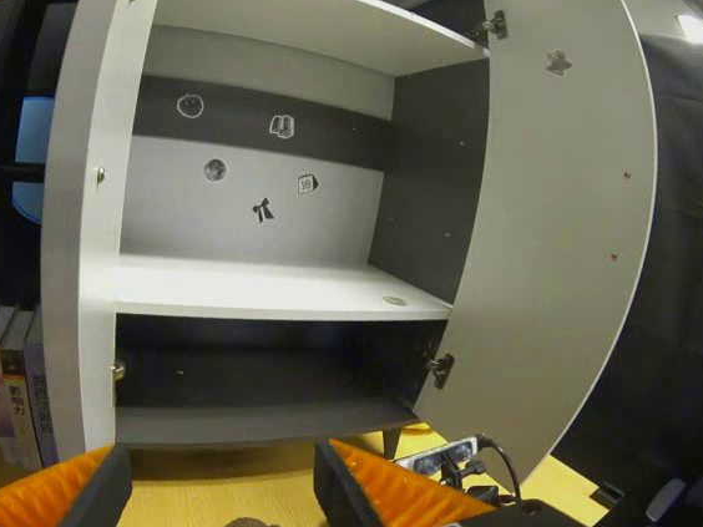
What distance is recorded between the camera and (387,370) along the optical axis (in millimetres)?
695

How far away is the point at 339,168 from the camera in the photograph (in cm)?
73.3

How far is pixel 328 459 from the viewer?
0.426 feet

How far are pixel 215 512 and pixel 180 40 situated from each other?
32.81 inches

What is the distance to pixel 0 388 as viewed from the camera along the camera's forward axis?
1.038 ft

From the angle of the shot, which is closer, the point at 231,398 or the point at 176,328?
the point at 231,398

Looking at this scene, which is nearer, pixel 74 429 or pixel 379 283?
pixel 74 429

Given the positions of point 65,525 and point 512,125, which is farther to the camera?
point 512,125

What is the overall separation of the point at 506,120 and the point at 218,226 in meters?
0.508

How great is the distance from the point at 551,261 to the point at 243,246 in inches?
19.76

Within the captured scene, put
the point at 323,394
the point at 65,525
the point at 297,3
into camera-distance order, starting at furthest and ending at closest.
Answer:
1. the point at 323,394
2. the point at 297,3
3. the point at 65,525

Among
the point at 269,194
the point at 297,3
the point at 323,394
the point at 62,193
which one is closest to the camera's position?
the point at 62,193

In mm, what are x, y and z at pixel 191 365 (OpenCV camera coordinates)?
(-251, 192, 586)

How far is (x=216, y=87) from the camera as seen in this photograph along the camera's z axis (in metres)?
0.582

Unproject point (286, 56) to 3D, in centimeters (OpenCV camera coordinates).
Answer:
(-8.9, -42.3, 62.5)

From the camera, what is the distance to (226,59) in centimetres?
57.6

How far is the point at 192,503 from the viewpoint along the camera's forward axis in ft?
1.377

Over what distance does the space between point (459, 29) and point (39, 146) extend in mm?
830

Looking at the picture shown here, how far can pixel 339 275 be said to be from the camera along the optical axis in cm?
66.8

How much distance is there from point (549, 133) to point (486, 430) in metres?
0.437

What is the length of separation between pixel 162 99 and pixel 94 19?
0.524 meters

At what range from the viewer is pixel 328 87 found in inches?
26.74

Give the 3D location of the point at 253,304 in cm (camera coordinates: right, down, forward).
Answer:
(-10.9, 5.3, 43.7)
